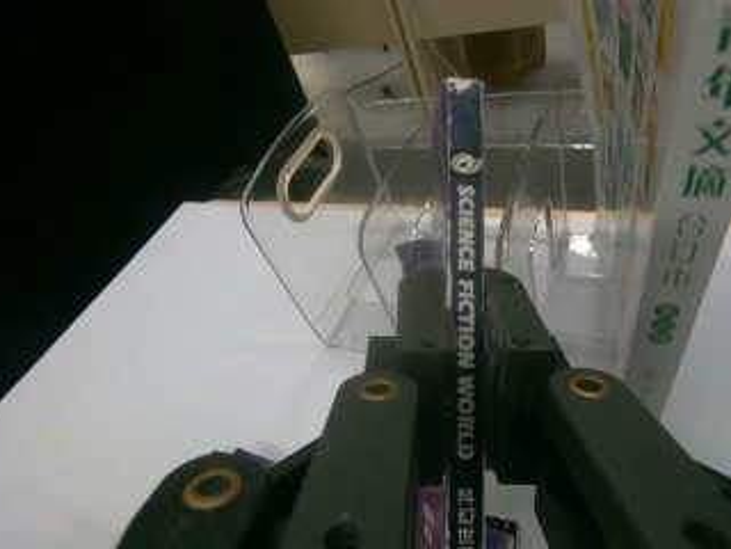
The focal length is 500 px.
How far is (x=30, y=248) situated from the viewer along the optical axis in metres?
1.285

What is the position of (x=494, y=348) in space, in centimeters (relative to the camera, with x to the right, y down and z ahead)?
(2.1, 1.2, 7.9)

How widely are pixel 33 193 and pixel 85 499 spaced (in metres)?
1.135

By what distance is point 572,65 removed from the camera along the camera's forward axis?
1861 mm

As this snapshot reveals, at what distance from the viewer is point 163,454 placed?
14.98 inches

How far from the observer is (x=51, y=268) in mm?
1332

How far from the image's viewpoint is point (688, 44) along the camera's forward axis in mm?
87

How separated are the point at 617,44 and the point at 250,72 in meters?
1.480

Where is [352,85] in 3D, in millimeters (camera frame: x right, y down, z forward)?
(-52, -854, 2261)

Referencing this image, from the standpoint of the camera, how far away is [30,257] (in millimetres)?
1287

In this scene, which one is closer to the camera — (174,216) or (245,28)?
(174,216)

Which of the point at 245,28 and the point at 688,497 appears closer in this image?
the point at 688,497

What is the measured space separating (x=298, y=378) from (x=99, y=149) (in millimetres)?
1278

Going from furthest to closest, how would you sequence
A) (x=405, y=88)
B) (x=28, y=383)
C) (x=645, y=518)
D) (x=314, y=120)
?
(x=405, y=88) > (x=28, y=383) > (x=314, y=120) > (x=645, y=518)

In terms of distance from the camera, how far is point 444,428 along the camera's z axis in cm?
8.0

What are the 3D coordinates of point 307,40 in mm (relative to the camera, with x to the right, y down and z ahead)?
(-202, -831, 1781)

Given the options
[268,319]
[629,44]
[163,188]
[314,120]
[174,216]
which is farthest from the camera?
[163,188]

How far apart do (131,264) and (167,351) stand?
0.170 metres

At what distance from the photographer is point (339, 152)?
37.5cm

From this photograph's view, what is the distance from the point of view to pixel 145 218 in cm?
155.0

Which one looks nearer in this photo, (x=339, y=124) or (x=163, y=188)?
(x=339, y=124)

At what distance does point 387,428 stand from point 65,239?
150.9 cm

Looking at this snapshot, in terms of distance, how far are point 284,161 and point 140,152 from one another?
134.1cm
